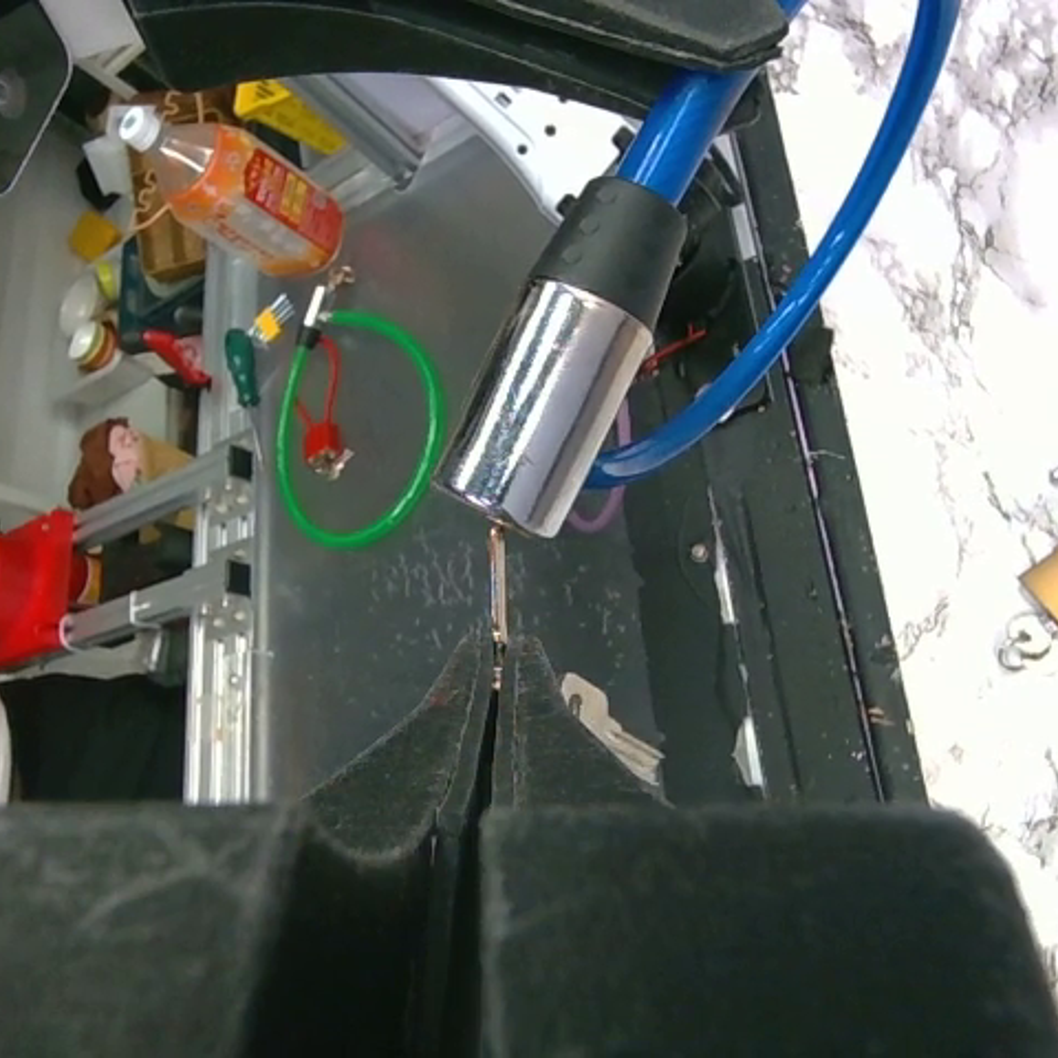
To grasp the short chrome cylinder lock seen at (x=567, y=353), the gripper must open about 0.02 meters.
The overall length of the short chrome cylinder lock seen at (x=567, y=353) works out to 0.06 meters.
